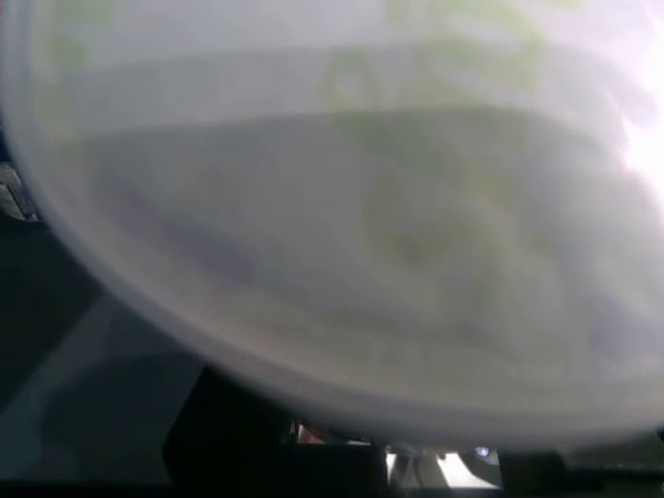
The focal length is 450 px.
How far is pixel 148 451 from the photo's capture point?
24.2 centimetres

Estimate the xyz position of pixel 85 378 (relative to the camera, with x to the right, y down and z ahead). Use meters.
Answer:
(-0.140, 0.074, 0.260)

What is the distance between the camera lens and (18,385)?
9.86 inches

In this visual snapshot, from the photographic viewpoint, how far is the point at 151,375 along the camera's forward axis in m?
0.27

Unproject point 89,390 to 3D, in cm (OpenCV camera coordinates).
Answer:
(-13.6, 8.0, 25.7)

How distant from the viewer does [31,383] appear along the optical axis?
252mm

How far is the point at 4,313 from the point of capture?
10.67 inches

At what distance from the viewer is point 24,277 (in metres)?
0.28

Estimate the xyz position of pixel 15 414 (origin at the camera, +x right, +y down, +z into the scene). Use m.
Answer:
(-0.166, 0.087, 0.242)

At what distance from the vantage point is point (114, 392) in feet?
0.85

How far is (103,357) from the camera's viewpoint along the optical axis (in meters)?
0.27

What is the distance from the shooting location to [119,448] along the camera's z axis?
242 millimetres
